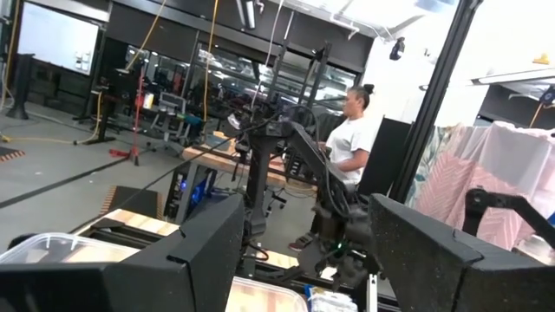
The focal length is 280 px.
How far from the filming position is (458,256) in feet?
0.198

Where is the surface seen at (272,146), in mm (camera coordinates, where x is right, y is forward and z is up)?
(-19, 714, 30)

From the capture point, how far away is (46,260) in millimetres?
449

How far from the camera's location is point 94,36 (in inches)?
173.85

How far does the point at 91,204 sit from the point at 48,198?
337 millimetres

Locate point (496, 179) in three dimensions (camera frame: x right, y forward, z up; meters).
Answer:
(2.161, 2.773, -0.211)

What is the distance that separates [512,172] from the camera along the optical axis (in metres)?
2.627

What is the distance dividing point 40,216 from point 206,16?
3.827 m

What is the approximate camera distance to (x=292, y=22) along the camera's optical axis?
193.50 inches

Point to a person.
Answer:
(352, 148)

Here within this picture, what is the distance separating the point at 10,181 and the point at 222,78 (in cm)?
314.0

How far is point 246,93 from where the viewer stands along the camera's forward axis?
4904 millimetres

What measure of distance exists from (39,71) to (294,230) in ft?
16.053

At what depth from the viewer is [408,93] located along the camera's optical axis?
4.925 meters

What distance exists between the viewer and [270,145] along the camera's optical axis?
71.0 centimetres

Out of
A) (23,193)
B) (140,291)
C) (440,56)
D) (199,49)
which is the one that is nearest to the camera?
(140,291)

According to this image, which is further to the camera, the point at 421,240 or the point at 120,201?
the point at 120,201

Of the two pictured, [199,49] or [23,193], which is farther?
[199,49]
